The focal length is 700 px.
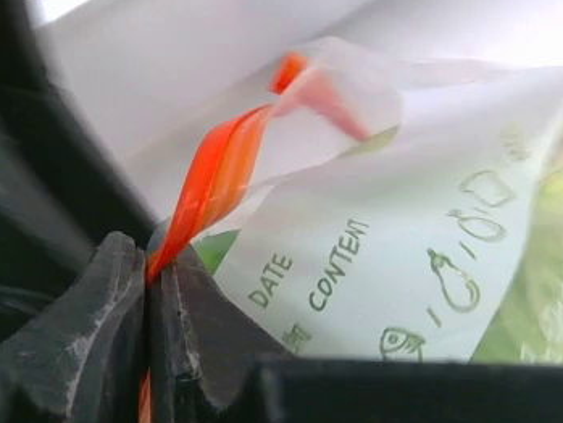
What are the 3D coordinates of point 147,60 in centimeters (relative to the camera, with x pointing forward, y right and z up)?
(34.7, -6.9, 7.7)

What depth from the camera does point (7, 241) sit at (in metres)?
0.15

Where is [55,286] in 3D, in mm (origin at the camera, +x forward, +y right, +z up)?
(154, -52, -17)

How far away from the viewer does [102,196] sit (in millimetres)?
191

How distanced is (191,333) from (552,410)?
6.6 centimetres

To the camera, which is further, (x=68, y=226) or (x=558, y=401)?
(x=68, y=226)

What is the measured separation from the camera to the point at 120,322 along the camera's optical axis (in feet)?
0.33

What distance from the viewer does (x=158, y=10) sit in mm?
319

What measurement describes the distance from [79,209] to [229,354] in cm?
10.7

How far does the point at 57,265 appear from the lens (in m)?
0.15

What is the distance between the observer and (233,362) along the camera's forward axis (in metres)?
0.09

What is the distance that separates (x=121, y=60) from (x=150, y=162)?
0.288 feet

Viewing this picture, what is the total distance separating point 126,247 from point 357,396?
0.354 ft

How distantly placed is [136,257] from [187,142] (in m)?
0.28

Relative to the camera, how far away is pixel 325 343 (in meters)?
0.14

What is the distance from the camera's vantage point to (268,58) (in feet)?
1.35

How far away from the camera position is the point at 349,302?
145 millimetres

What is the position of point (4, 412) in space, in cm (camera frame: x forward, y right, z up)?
(3.7, -1.5, -1.1)
